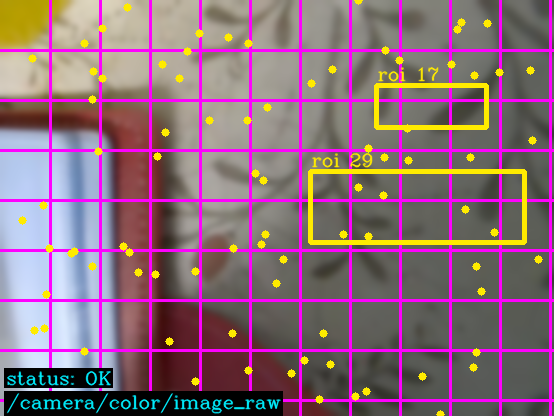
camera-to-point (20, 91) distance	10 centimetres
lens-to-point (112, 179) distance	9 centimetres
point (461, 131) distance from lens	9 centimetres
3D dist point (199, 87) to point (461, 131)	5 centimetres
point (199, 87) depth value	9 centimetres
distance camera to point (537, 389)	10 centimetres
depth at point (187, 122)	9 centimetres
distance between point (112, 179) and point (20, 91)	4 centimetres
